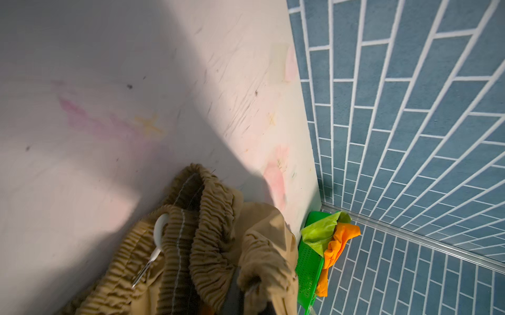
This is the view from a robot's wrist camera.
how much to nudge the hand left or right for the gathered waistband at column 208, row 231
2.8 centimetres to the left.

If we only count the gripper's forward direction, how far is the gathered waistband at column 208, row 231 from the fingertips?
4.0 centimetres more.

